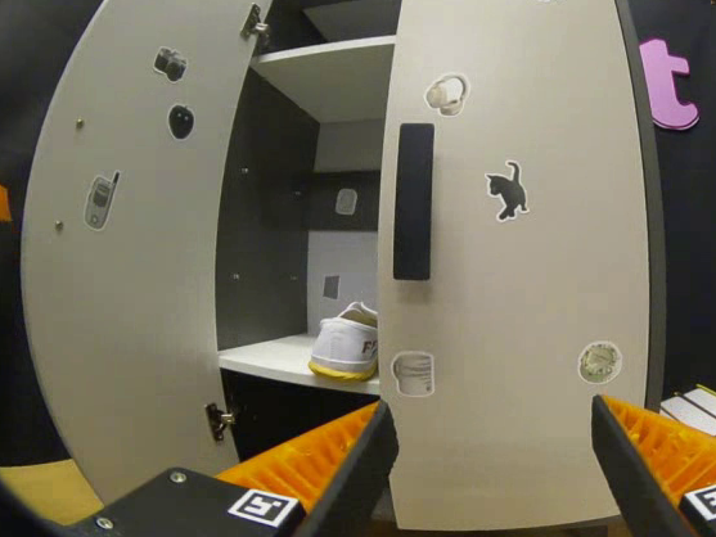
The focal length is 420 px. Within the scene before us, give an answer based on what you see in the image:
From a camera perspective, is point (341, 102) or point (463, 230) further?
point (341, 102)

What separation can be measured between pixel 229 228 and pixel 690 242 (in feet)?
2.817

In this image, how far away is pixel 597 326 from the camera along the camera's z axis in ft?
1.049

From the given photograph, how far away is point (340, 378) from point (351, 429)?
328 millimetres

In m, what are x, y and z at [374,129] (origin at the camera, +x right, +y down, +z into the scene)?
(0.022, -0.292, 0.730)

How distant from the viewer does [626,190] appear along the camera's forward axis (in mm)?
311

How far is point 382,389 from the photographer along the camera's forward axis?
38.9 centimetres

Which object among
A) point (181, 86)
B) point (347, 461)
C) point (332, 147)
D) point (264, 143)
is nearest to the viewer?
point (347, 461)

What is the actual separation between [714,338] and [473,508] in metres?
0.663

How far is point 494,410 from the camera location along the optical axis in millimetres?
352

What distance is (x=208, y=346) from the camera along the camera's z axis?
50.7 centimetres

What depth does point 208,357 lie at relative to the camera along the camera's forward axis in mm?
504

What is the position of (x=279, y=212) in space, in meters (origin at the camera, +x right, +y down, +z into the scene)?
(-0.134, -0.100, 0.679)

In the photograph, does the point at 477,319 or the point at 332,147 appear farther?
the point at 332,147

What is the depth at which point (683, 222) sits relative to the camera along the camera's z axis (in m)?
0.648

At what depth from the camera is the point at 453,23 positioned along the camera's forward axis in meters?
0.372

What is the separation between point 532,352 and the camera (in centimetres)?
34.0

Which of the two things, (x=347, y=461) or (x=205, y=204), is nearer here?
(x=347, y=461)

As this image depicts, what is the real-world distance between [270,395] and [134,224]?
0.375 metres

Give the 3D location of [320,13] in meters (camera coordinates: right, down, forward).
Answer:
(-0.102, -0.489, 0.595)

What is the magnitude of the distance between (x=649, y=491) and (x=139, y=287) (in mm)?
446

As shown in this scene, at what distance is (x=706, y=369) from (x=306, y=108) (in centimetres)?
99.7

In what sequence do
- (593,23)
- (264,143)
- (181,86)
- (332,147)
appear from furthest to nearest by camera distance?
(332,147) → (264,143) → (181,86) → (593,23)
